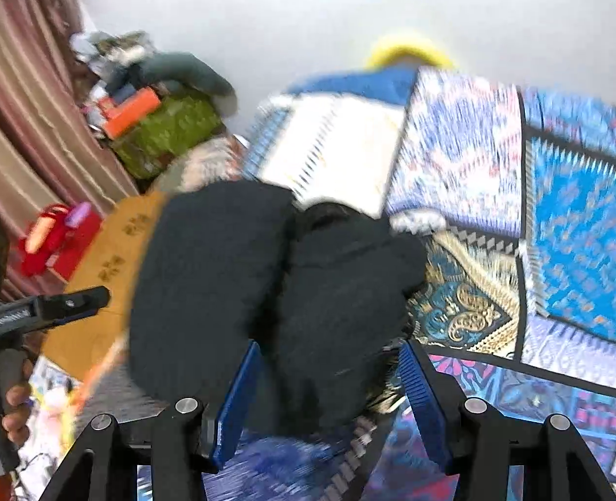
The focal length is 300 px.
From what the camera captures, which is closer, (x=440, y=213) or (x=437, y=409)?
(x=437, y=409)

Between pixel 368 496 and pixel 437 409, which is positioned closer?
pixel 437 409

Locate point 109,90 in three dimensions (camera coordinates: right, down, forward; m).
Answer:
(-0.941, -0.766, 1.047)

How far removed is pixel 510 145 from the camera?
0.30m

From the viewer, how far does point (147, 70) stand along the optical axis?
3.371 feet

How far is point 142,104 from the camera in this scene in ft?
3.49

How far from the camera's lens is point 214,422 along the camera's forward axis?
0.221 ft

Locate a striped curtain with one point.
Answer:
(2, 95)

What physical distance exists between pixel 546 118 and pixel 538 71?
2.744ft

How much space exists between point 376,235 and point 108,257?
2.168 ft

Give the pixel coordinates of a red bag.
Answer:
(56, 242)

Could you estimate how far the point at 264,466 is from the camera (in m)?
0.17

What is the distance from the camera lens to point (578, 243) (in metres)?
0.21

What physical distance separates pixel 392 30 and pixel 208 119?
1.00 metres

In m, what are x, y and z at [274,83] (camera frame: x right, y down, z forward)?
(-0.166, -0.789, 1.264)

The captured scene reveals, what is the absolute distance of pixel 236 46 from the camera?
1.14m

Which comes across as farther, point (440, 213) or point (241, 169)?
point (241, 169)

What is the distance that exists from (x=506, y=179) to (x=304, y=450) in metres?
0.34

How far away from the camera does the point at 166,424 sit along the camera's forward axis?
0.06 meters
